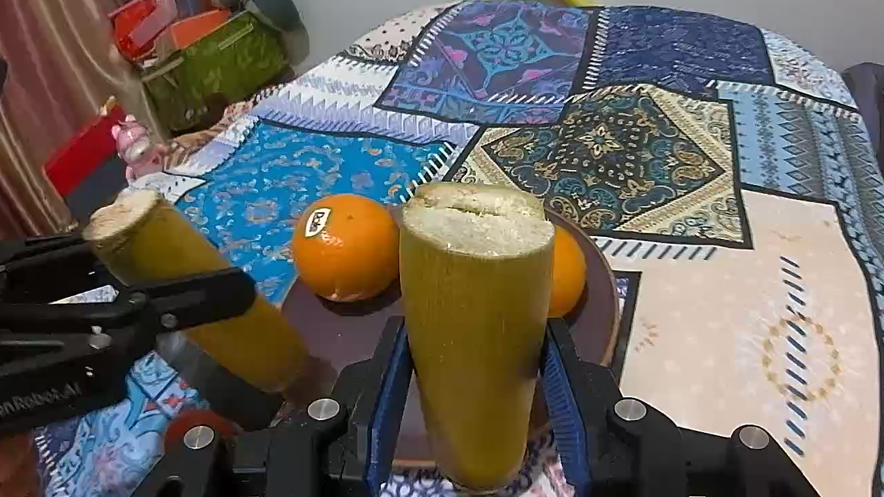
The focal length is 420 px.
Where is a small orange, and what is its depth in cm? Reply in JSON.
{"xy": [345, 242], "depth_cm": 22.2}
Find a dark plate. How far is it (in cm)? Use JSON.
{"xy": [341, 335], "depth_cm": 23.4}
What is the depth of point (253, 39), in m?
1.295
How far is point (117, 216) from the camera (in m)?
0.110
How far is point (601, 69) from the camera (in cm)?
40.8
